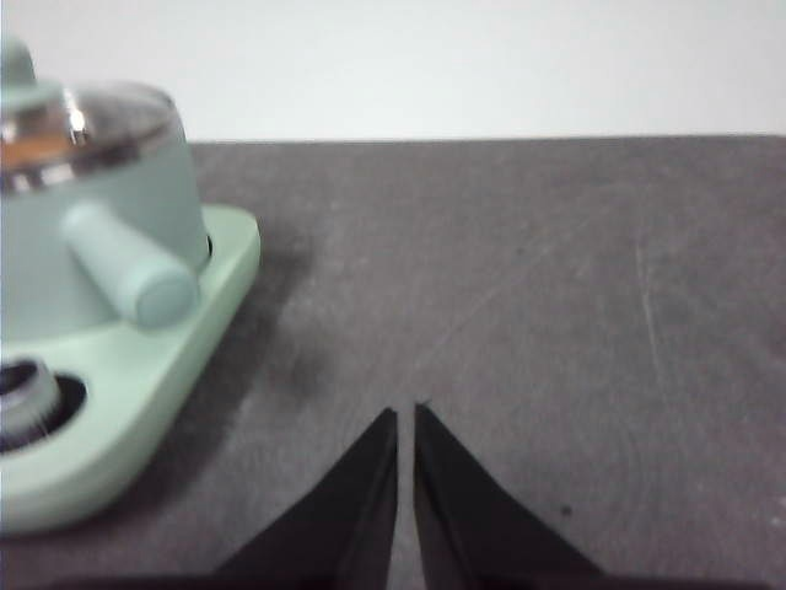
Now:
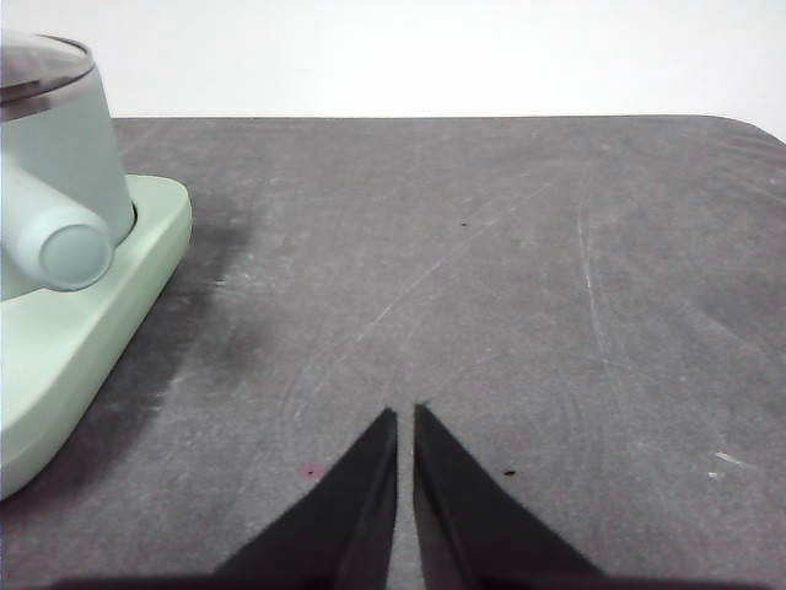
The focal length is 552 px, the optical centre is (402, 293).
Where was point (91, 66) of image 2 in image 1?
[173, 116]
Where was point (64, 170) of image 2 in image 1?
[152, 210]
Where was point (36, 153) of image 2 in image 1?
[128, 196]
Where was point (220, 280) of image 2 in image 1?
[285, 306]
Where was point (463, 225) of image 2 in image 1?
[519, 252]
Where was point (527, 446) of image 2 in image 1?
[584, 485]
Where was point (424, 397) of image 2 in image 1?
[479, 429]
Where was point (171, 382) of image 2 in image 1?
[241, 405]
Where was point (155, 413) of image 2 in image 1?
[226, 435]
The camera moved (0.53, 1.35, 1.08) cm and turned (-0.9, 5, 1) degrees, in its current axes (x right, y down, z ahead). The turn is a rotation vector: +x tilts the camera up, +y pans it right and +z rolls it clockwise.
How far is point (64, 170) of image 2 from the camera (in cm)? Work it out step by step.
Same point in image 1: (152, 210)
Lens distortion: small
Corrected for the turn = (152, 210) rotated by (0.9, -5, -1) degrees = (89, 202)
Disparity in y = 202 - 170 = 32 px
Pixels from centre = 202 - 293 = -91 px
Depth = (focal length · move down - pixels from centre · move ahead) / disparity = (552 · 1.35 - (-91) · 1.08) / 32 = (745.2 - (-98.28)) / 32 = 843.48 / 32 = 26.4 cm
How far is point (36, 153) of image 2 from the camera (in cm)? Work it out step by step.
Same point in image 1: (128, 196)
Lens distortion: small
Corrected for the turn = (128, 196) rotated by (0.9, -5, -1) degrees = (62, 187)
Disparity in y = 187 - 153 = 34 px
Pixels from centre = 187 - 293 = -106 px
Depth = (focal length · move down - pixels from centre · move ahead) / disparity = (552 · 1.35 - (-106) · 1.08) / 34 = (745.2 - (-114.48)) / 34 = 859.68 / 34 = 25.3 cm
